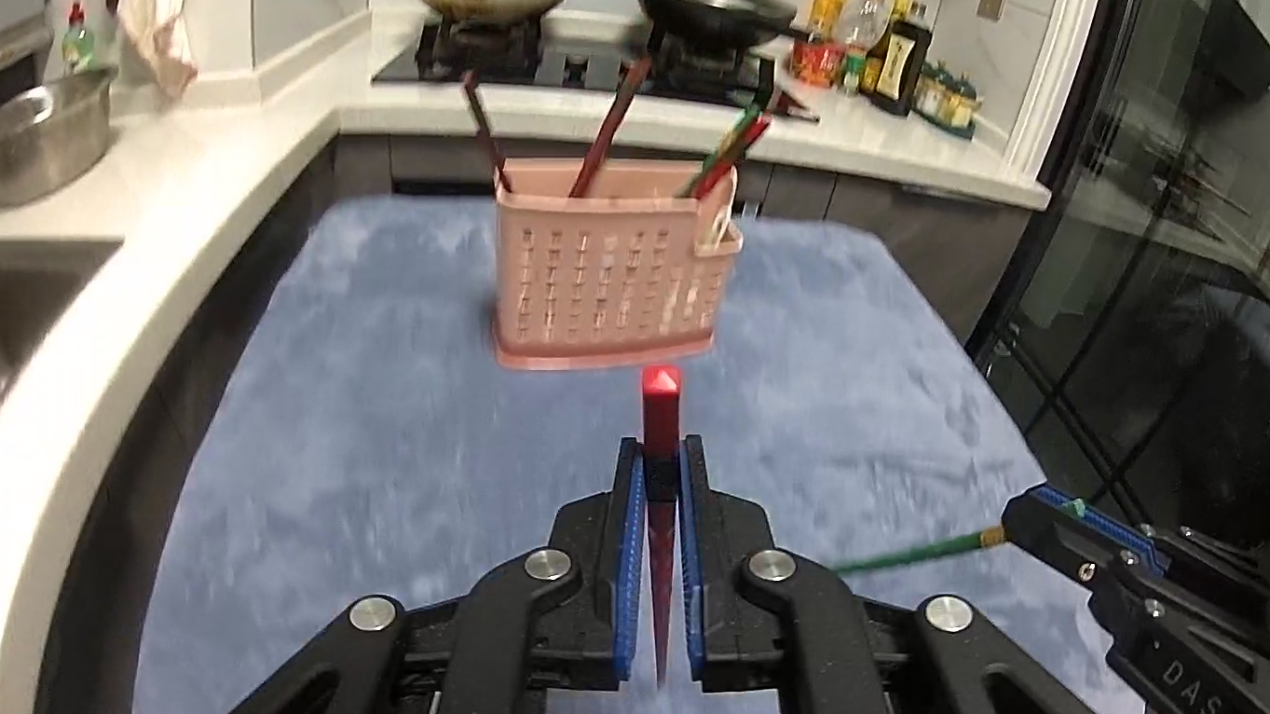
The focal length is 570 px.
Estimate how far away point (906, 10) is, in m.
1.085
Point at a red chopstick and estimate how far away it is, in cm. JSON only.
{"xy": [733, 155], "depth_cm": 37.4}
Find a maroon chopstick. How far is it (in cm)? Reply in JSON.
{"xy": [635, 75], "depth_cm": 39.1}
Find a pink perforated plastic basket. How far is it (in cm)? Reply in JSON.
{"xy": [609, 277], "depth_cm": 40.8}
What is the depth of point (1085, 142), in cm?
91.9
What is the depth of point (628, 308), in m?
0.433
